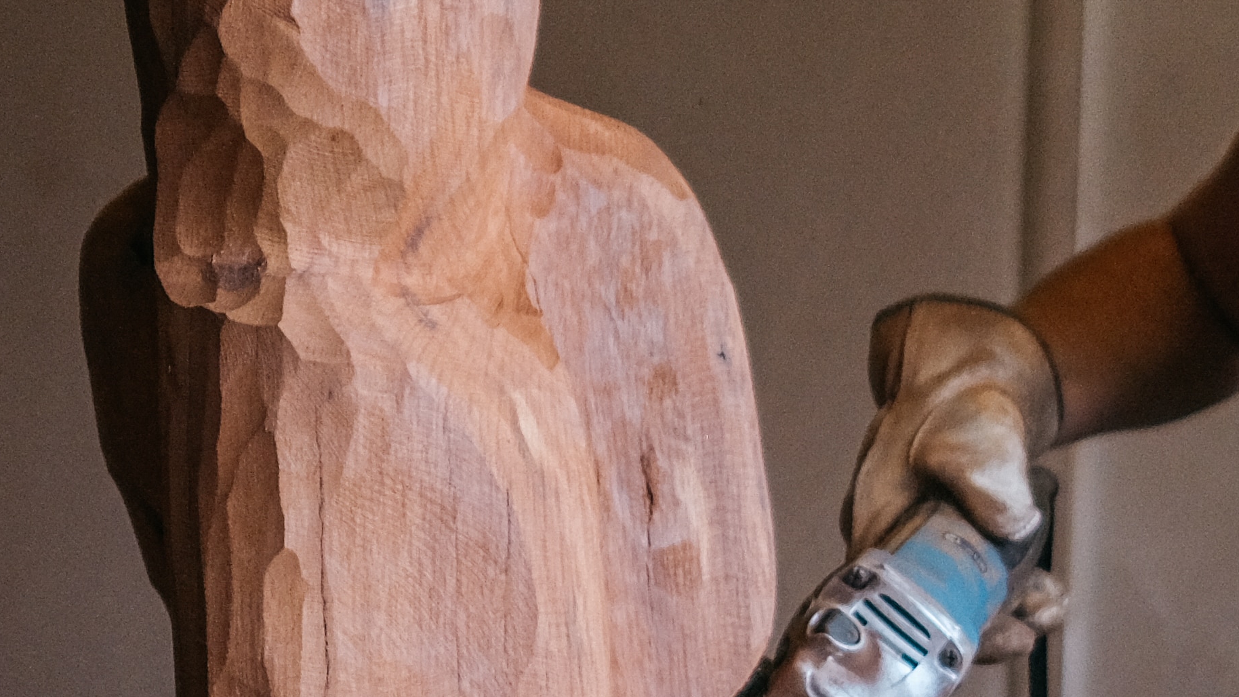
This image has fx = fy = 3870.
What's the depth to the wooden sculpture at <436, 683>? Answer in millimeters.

Somewhere near 1764mm.

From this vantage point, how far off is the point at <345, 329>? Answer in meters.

1.744m or so.

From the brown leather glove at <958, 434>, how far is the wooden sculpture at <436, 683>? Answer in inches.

Just about 17.3in.

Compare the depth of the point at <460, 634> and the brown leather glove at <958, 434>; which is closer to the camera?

The point at <460, 634> is the nearer one.

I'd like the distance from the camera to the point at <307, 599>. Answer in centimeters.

Depth: 174.6cm.

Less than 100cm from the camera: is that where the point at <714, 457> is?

No

